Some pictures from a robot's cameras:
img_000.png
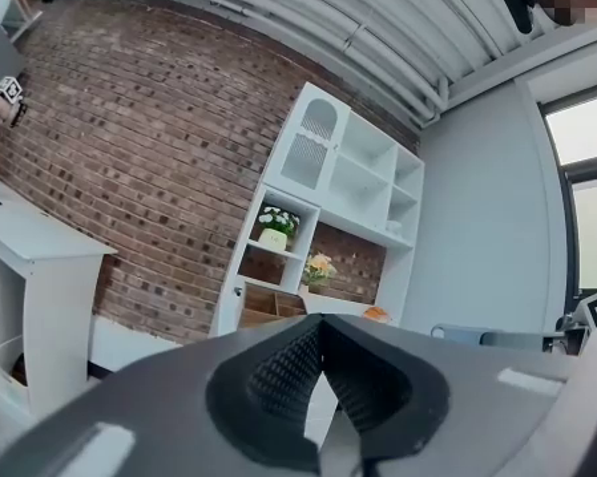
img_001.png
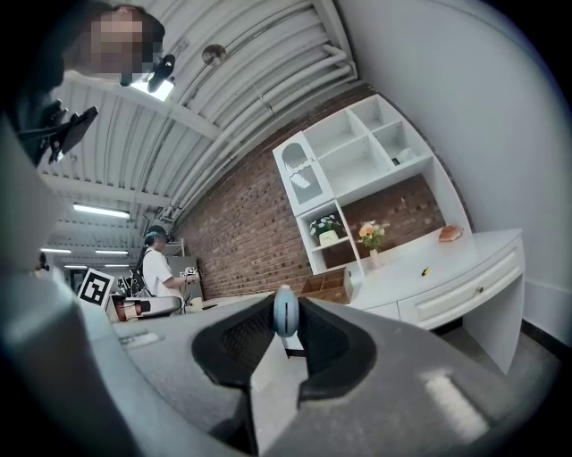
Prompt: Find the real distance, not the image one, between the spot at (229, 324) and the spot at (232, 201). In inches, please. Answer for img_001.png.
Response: 75in

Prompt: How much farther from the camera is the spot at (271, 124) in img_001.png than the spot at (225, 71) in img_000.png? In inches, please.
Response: 13in

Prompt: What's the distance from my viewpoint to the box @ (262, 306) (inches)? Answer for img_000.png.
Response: 25in

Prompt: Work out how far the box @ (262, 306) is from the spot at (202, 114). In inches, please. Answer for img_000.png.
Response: 44in

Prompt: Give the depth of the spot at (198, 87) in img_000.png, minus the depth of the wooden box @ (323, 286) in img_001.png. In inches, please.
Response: 19in

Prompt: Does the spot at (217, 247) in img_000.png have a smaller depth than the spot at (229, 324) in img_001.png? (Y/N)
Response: N

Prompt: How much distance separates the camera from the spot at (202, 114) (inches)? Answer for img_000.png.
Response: 40in

